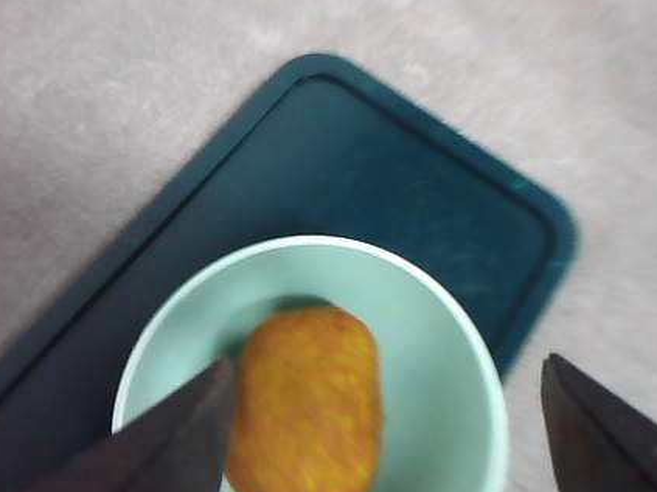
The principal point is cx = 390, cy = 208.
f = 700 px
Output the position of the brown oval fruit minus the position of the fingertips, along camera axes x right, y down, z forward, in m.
[-0.029, 0.037, 0.107]
